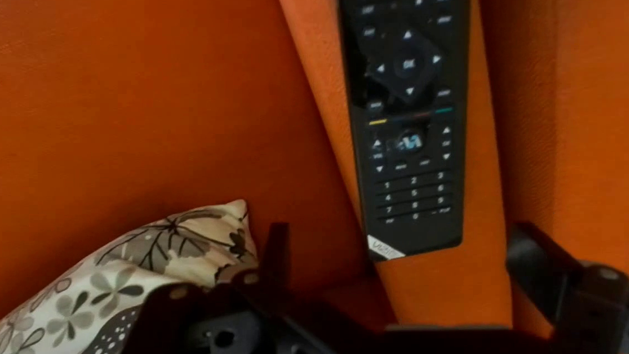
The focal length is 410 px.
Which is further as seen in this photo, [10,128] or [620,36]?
[10,128]

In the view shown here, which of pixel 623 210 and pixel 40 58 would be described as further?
pixel 40 58

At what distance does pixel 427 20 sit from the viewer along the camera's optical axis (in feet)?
0.579

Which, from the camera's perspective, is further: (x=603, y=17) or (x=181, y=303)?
(x=603, y=17)

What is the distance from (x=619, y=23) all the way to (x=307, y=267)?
1.349 ft

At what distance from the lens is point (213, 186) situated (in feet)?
1.463

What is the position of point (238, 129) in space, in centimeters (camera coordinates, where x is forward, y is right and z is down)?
(42.5, -7.9, -4.9)

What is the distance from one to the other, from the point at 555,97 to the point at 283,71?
0.825 ft

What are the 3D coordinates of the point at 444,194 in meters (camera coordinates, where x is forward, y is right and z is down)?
(0.218, 0.071, 0.009)

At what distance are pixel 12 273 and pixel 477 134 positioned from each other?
485mm

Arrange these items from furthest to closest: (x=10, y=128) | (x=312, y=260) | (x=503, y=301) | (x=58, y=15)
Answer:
(x=312, y=260) > (x=10, y=128) > (x=58, y=15) > (x=503, y=301)

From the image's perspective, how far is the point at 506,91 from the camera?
0.866 ft

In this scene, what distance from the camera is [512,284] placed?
33.7 centimetres

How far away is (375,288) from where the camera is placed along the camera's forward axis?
0.554m

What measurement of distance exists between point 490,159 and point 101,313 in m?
0.333

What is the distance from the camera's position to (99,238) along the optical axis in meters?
0.443

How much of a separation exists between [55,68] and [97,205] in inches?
5.48

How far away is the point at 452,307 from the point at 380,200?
150mm

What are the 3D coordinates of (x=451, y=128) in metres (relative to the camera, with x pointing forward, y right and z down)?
(0.201, 0.068, -0.024)

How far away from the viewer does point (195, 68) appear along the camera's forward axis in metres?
0.388

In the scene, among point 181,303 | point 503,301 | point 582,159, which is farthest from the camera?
point 503,301

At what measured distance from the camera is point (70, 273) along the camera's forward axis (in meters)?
0.396

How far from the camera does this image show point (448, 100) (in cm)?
19.5
